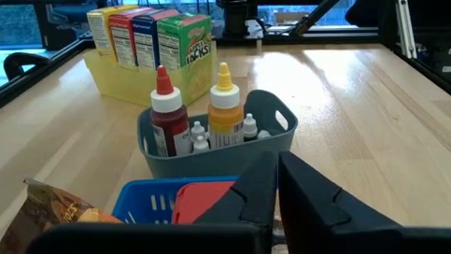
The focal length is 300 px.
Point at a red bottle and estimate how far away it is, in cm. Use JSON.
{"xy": [166, 118], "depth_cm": 27.8}
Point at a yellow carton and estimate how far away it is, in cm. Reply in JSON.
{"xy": [102, 29], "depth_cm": 46.4}
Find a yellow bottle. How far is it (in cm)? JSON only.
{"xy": [223, 110], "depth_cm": 28.5}
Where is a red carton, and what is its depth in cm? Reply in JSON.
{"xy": [122, 34], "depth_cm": 44.7}
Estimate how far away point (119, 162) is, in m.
0.345
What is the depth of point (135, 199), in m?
0.230
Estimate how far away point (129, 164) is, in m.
0.342
